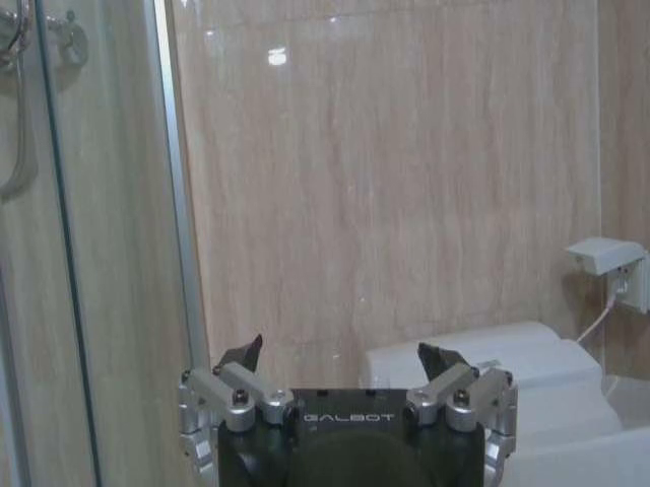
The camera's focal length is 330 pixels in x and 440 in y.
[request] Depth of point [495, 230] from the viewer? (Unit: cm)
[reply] ~84.6 centimetres
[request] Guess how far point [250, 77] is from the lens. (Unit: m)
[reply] ~0.792 metres
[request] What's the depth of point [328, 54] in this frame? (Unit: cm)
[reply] ~79.8 centimetres
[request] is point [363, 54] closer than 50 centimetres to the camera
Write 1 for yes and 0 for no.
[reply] 0
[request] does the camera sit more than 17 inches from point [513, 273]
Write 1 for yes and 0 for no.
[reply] 1
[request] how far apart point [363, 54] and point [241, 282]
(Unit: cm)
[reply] ~51.3 centimetres
